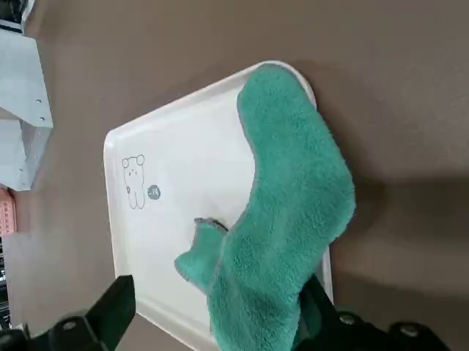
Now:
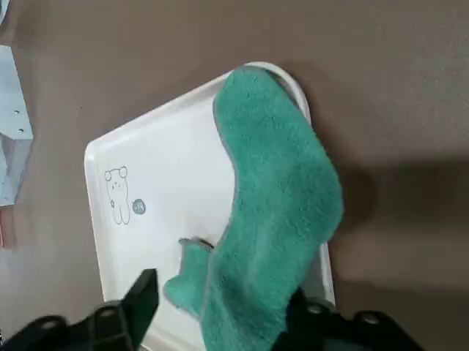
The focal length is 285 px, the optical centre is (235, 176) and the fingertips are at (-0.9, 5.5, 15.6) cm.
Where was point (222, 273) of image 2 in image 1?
[236, 253]
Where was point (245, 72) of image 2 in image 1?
[267, 70]
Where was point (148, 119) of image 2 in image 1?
[169, 110]
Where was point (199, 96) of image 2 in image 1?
[219, 90]
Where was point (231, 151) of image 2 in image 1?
[252, 143]
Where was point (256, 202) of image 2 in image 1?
[273, 193]
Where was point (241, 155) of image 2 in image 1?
[261, 148]
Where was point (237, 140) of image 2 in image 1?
[259, 134]
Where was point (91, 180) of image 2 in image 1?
[109, 168]
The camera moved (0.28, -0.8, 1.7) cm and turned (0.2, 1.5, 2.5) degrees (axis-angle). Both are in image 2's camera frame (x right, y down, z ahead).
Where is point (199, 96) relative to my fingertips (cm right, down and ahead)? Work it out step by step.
Match in image 1: (219, 90)
Lens distortion: small
Corrected for the turn = (219, 90) rotated by (-0.2, -1.5, -2.5) degrees = (208, 92)
Disparity in x = 208 - 199 = 9 px, too small to triangulate
Estimated depth ≈ 19.5 cm
Right of the camera = (x - centre x) × depth / focal length = (199 - 235) × 19.5 / 285 = -2.5 cm
Down from the camera = (y - centre y) × depth / focal length = (96 - 176) × 19.5 / 285 = -5.5 cm
From the fingertips = (right, down, depth) - fingertips = (-2.5, -5.5, 19.5) - (-0.9, 5.5, 15.6) = (-1.6, -11.0, 3.9) cm
Between the fingers? no
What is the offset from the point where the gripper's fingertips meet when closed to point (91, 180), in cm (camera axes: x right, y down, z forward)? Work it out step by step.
Match in image 1: (109, 168)
Lens distortion: small
Corrected for the turn = (109, 168) rotated by (-0.2, -1.5, -2.5) degrees = (100, 175)
Disparity in x = 100 - 91 = 9 px, too small to triangulate
Estimated depth ≈ 34.7 cm
Right of the camera ≈ -17.7 cm
Down from the camera ≈ 0.5 cm
From the fingertips = (right, down, depth) - fingertips = (-17.7, 0.5, 34.7) - (-0.9, 5.5, 15.6) = (-16.8, -5.0, 19.1) cm
Between the fingers? no
